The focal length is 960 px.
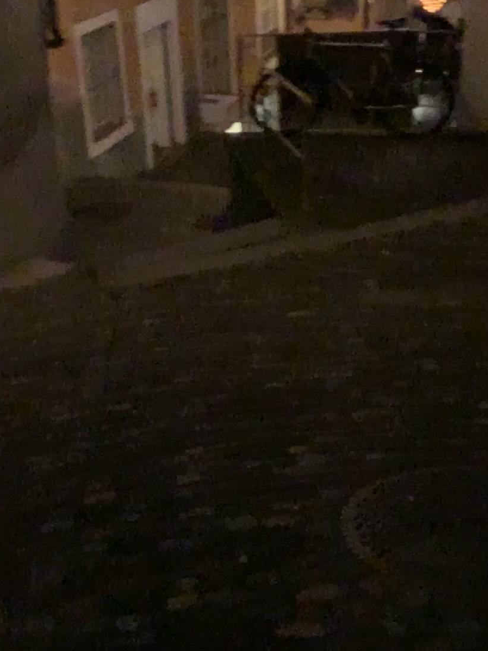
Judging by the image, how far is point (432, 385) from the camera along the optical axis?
3648 mm

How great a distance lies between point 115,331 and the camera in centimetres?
458

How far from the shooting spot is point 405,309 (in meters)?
4.65

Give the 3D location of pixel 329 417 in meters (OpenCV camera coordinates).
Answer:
(0.31, 0.33, 3.43)

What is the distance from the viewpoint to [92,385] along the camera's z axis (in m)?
3.88

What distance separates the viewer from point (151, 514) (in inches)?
110

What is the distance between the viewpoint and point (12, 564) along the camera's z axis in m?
2.55

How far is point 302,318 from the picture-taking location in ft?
15.2

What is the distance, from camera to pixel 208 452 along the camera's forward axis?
10.5 ft

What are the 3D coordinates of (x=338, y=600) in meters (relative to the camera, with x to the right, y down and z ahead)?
(0.23, 0.66, 2.29)

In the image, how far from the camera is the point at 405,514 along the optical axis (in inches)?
106
